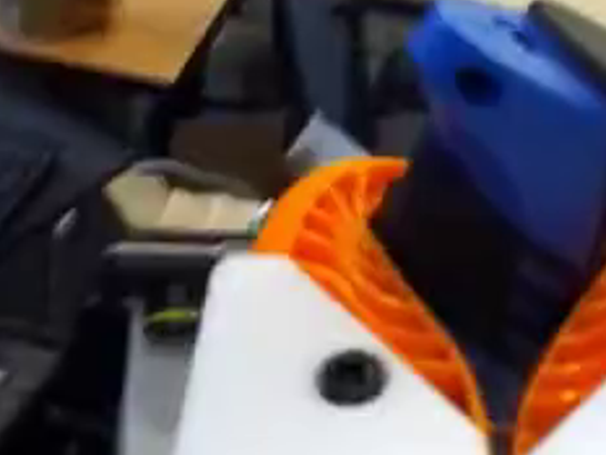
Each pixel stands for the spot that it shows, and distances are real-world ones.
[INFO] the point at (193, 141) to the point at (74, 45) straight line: 1 ft
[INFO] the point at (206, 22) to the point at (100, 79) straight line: 1 ft
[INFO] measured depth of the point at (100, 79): 5 ft
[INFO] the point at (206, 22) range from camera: 5 ft
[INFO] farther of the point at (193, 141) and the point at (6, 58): The point at (6, 58)
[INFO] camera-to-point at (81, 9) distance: 5 ft
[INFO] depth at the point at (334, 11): 5 ft
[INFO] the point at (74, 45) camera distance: 5 ft
